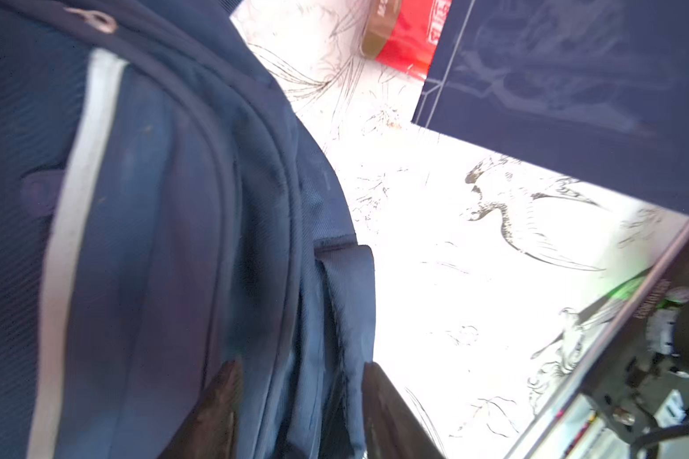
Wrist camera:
When laying out callouts, which side of the red packet near [410, 6], left or right, is nearer the gripper? Left
Turning the camera which way, right or left, would succeed in moving the bag near [121, 207] toward the centre of the frame? Left
